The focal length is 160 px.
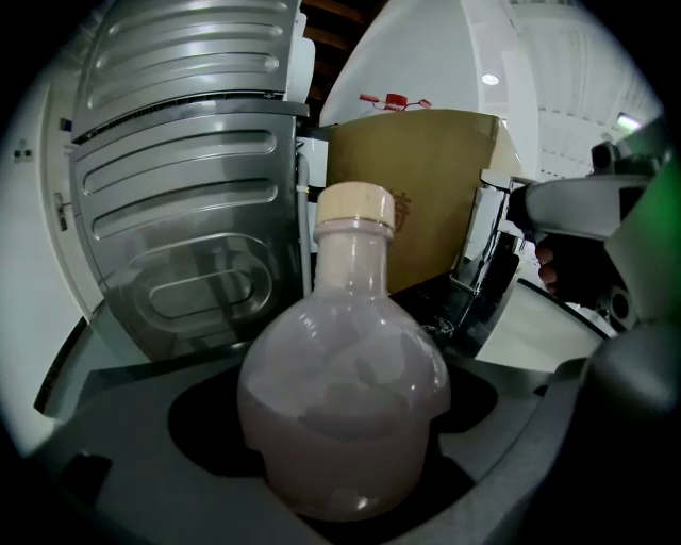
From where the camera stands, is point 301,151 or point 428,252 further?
point 301,151

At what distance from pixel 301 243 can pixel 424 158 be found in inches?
12.60

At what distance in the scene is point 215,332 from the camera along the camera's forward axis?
1.110 feet

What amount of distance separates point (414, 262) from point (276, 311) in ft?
1.211

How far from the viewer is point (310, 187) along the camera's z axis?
2.896 ft

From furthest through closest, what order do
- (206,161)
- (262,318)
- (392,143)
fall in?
(262,318) > (392,143) > (206,161)

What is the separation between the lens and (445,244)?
267 mm

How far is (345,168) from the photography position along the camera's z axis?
1.503ft

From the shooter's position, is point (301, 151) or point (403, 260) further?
point (301, 151)

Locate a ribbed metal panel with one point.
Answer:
[192,192]

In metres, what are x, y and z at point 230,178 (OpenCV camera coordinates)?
(-0.200, -0.173, 0.232)

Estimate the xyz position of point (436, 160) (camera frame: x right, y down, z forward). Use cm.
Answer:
(17.8, -21.1, 23.5)

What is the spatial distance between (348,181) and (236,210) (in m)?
0.339

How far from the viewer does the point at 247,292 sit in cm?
34.5

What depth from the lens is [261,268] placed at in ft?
1.117

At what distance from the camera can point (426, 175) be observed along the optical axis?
262 mm

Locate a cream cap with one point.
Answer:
[356,208]

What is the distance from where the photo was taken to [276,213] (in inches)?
12.09

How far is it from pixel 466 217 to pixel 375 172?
0.808 ft
